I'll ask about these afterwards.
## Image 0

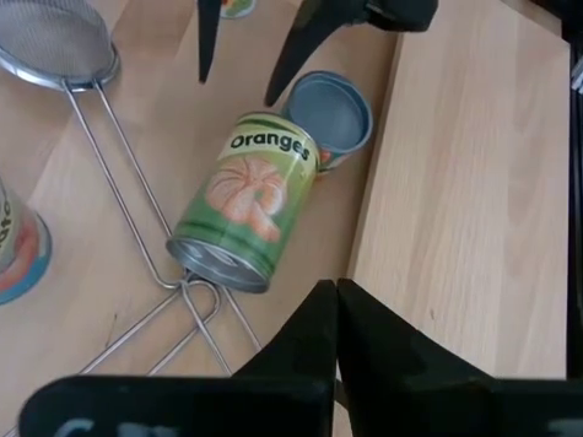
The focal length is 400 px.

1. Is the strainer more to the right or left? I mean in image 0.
left
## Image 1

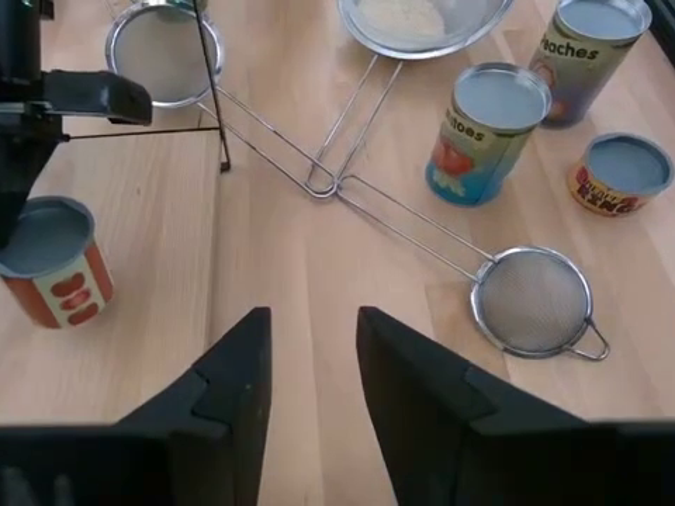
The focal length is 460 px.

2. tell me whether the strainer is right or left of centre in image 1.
right
